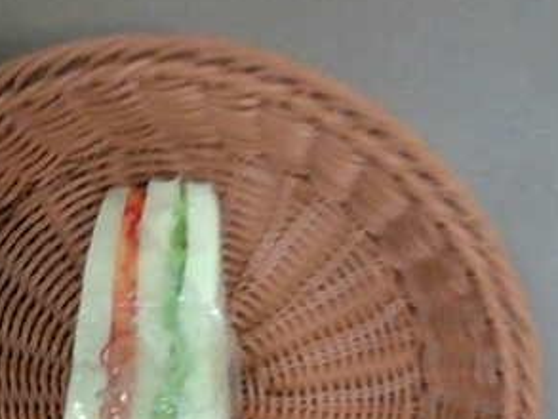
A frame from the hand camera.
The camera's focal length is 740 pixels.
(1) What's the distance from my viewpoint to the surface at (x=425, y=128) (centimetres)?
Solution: about 31.8 cm
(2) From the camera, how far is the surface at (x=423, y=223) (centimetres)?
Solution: about 27.6 cm
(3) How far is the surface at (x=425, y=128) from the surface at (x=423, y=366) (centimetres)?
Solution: about 10.1 cm
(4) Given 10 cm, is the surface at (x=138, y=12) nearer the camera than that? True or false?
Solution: false
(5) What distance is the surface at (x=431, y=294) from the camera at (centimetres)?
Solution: about 29.7 cm
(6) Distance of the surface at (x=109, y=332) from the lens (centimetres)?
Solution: about 24.8 cm
